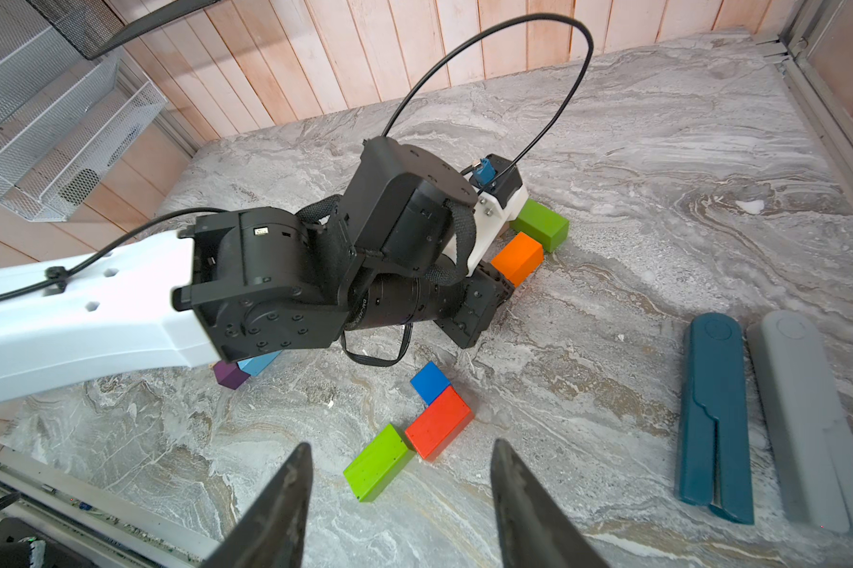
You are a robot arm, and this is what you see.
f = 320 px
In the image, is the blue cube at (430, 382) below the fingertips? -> no
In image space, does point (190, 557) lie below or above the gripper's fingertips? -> below
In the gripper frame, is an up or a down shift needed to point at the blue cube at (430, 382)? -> down
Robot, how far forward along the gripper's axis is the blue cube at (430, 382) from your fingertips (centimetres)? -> approx. 17.7 cm
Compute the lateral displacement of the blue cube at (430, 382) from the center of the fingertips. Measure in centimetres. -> right 2.4 cm
